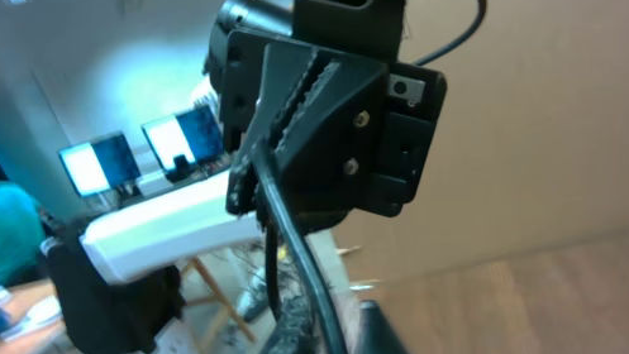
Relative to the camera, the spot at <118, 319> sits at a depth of 380 millimeters.
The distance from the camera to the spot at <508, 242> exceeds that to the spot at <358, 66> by 742 millimeters.
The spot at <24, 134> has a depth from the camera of 4013 millimeters.
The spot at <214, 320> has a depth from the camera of 2672 millimeters.
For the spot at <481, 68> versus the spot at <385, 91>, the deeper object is the spot at <481, 68>.
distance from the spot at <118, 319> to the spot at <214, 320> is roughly 2463 millimeters
